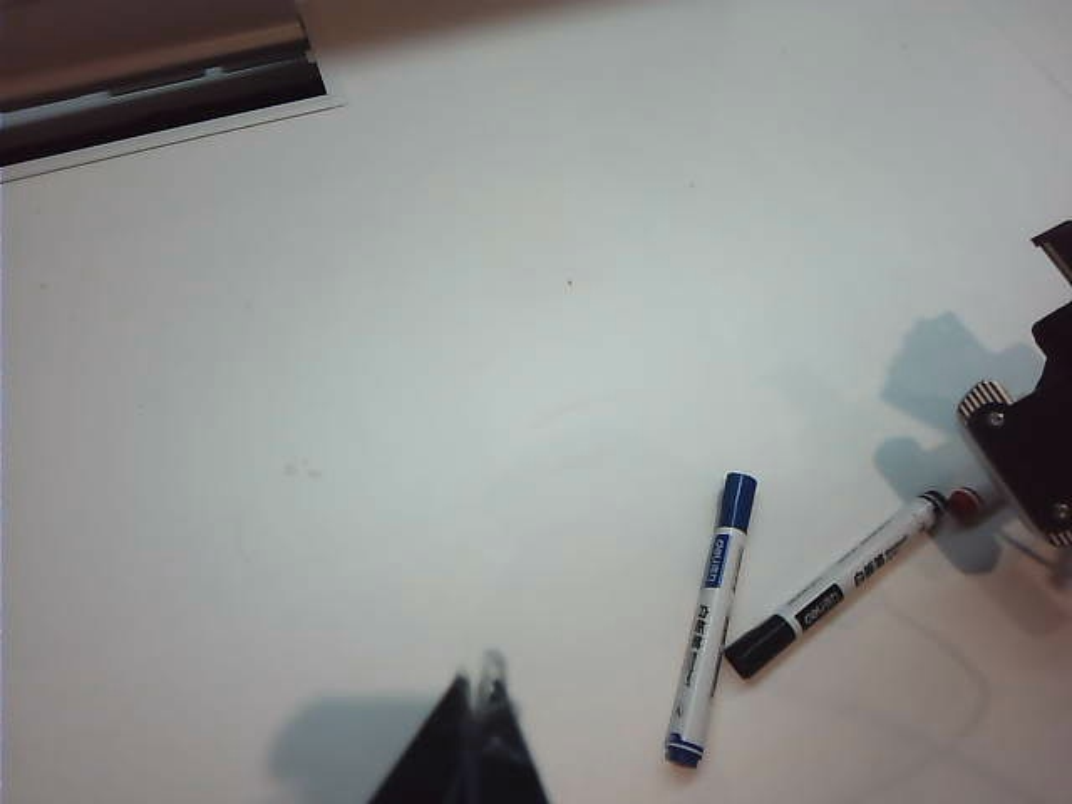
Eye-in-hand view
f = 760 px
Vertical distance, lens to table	379 mm
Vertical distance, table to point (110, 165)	0 mm
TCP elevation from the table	277 mm
